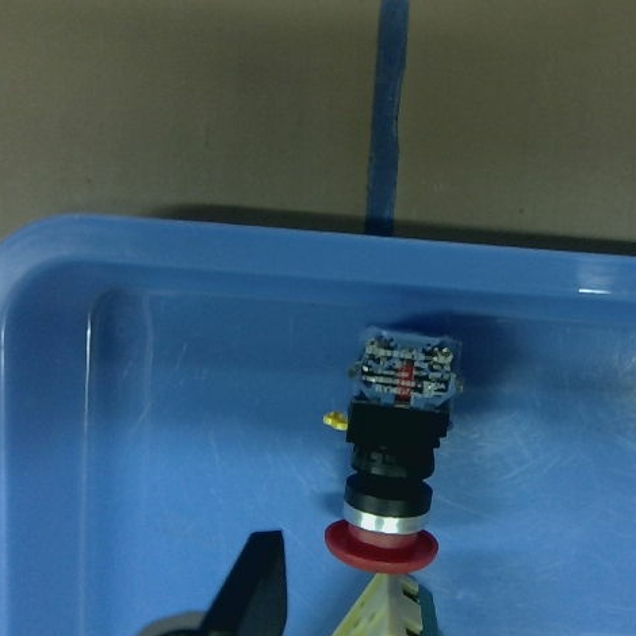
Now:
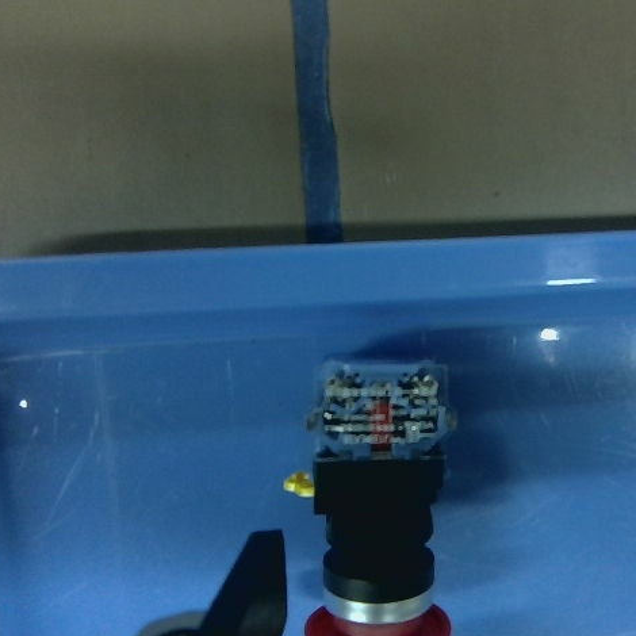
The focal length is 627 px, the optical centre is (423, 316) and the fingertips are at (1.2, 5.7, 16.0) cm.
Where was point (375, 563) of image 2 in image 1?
[386, 486]
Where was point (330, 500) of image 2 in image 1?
[359, 433]
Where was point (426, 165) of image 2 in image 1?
[467, 181]
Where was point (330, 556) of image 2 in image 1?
[353, 478]
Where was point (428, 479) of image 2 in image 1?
[435, 428]
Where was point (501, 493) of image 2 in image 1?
[493, 452]
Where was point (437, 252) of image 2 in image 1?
[466, 254]
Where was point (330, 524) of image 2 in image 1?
[356, 452]
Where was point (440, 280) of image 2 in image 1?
[467, 276]
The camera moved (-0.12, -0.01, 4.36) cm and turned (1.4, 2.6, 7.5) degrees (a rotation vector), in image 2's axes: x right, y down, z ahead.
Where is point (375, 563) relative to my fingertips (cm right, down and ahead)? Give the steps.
Same point in image 1: (386, 486)
Lens distortion: small
Without the rotation = (386, 486) rotated by (-1.4, -2.6, -7.5) degrees = (381, 508)
Disparity in y = 508 - 563 = -55 px
Pixels from centre = 508 - 316 = 192 px
Depth = (focal length · move down - pixels from centre · move ahead) / disparity = (627 · (-0.01) - 192 · 4.36) / (-55) = (-6.27 - 837.12) / (-55) = -843.39 / (-55) = 15.3 cm
Right of the camera = (x - centre x) · depth / focal length = (375 - 423) · 15.3 / 627 = -1.2 cm
Down from the camera = (y - centre y) · depth / focal length = (563 - 316) · 15.3 / 627 = 6.0 cm
Offset = (right, down, depth) - fingertips = (-1.2, 6.0, 15.3) - (1.2, 5.7, 16.0) = (-2.4, 0.3, -0.7) cm
If I closed now, would that point be between the fingertips? maybe
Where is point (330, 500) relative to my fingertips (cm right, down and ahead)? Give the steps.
Same point in image 1: (359, 433)
Lens distortion: small
Without the rotation = (359, 433) rotated by (-1.4, -2.6, -7.5) degrees = (347, 459)
Disparity in y = 459 - 500 = -41 px
Pixels from centre = 459 - 316 = 143 px
Depth = (focal length · move down - pixels from centre · move ahead) / disparity = (627 · (-0.01) - 143 · 4.36) / (-41) = (-6.27 - 623.48) / (-41) = -629.75 / (-41) = 15.4 cm
Right of the camera = (x - centre x) · depth / focal length = (330 - 423) · 15.4 / 627 = -2.3 cm
Down from the camera = (y - centre y) · depth / focal length = (500 - 316) · 15.4 / 627 = 4.5 cm
Offset = (right, down, depth) - fingertips = (-2.3, 4.5, 15.4) - (1.2, 5.7, 16.0) = (-3.5, -1.2, -0.6) cm
If I closed now, would that point be between the fingertips? maybe
